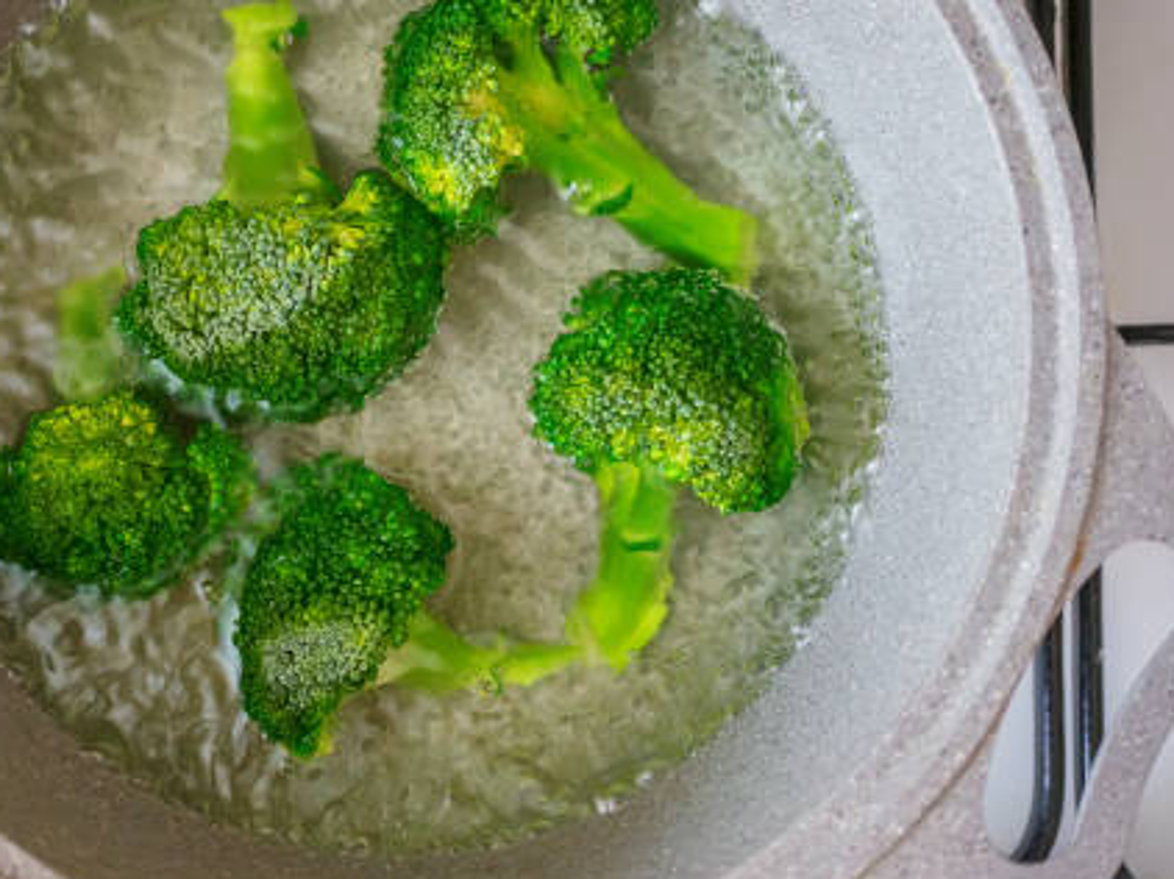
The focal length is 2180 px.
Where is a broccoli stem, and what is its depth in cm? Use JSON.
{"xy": [618, 165], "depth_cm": 46.1}
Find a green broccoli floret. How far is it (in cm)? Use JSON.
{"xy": [285, 260], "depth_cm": 43.7}
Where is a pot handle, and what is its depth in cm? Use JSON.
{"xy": [1130, 741], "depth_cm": 40.0}
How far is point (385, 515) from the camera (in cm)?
44.9
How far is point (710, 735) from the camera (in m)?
0.467
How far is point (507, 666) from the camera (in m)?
0.462
